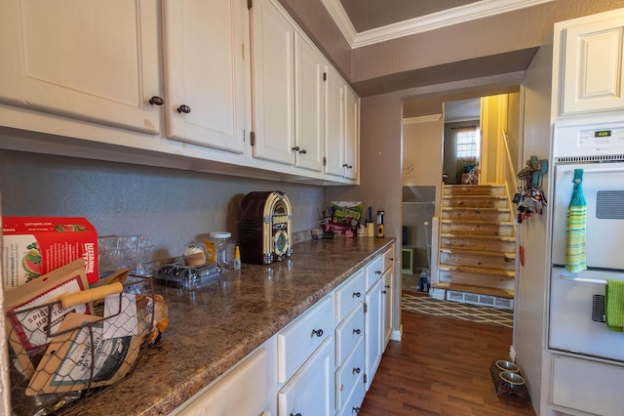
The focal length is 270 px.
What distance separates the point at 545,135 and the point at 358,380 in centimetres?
173

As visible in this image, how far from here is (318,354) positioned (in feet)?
3.16

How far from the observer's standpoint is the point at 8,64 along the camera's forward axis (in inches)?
20.3

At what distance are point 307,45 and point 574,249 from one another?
5.81 ft

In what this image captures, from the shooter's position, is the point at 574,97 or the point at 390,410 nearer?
the point at 574,97

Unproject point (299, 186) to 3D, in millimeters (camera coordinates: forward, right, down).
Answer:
(2195, -100, -180)

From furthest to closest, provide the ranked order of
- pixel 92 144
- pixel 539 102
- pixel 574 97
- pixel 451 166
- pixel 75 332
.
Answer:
pixel 451 166, pixel 539 102, pixel 574 97, pixel 92 144, pixel 75 332

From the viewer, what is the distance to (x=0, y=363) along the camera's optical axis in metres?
0.25

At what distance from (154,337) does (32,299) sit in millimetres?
227

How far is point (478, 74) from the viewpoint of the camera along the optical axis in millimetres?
2033

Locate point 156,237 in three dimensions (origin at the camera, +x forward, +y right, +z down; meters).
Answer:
(1.11, -0.64, 0.12)

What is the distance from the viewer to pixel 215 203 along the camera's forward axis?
1.41 metres

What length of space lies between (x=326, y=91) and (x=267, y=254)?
1.16 metres

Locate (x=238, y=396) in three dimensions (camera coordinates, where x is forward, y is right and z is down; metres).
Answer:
(0.59, -0.16, 0.41)

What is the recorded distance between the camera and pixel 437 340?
2.44 m

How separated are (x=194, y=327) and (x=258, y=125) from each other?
0.83m

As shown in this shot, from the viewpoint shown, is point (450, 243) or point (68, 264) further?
point (450, 243)

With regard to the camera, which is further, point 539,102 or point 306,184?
point 306,184

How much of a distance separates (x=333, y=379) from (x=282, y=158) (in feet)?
3.32

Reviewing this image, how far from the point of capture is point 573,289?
1377 millimetres

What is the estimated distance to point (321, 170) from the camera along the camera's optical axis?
176 centimetres

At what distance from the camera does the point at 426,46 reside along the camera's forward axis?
1922 mm

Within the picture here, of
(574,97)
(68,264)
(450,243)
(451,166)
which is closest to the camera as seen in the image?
(68,264)
